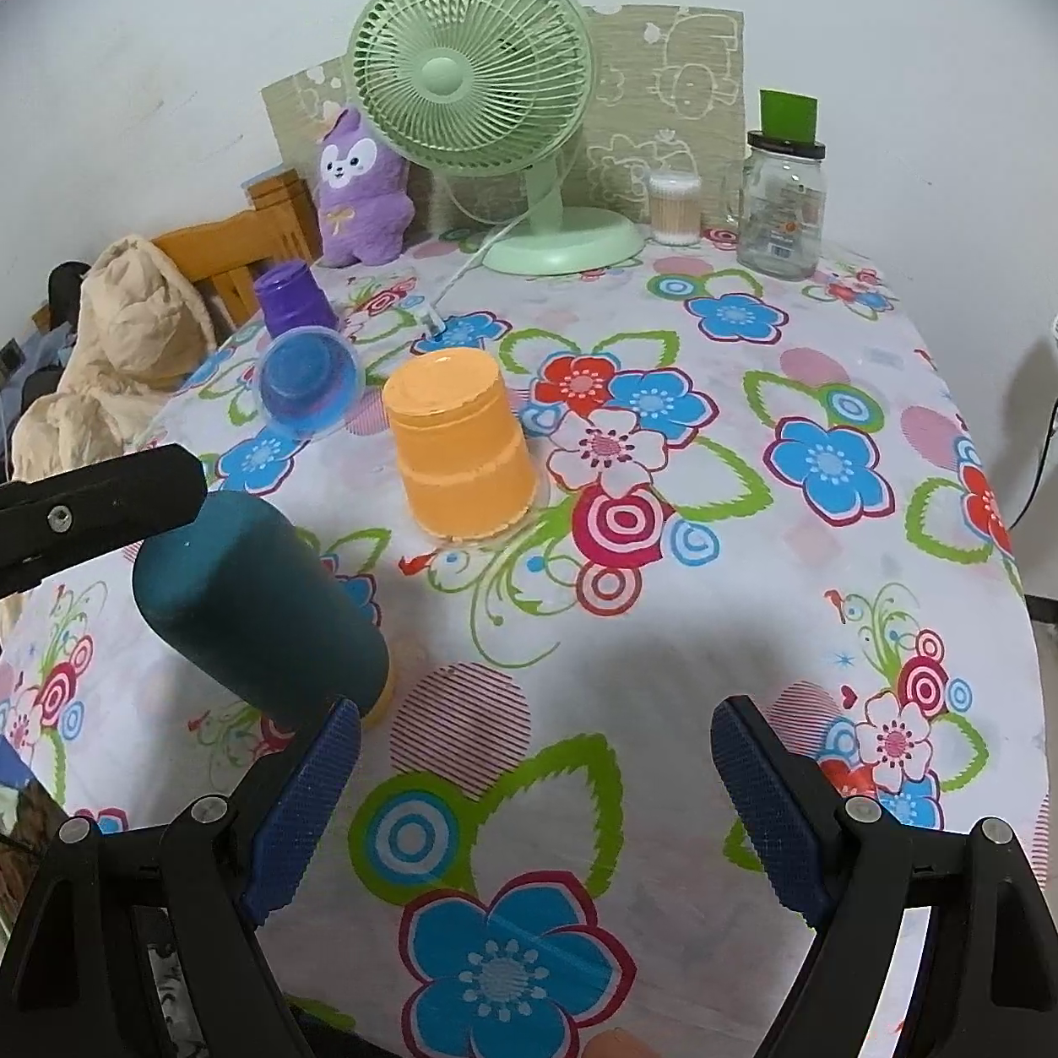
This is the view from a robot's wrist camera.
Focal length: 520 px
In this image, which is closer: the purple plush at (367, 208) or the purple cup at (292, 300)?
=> The purple cup, by the look of it.
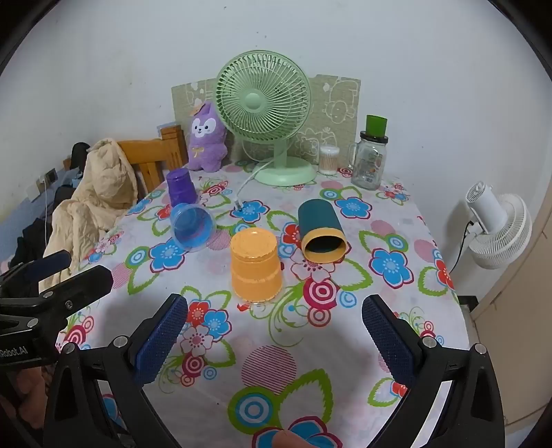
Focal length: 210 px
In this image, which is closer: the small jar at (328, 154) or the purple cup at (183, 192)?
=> The purple cup, by the look of it.
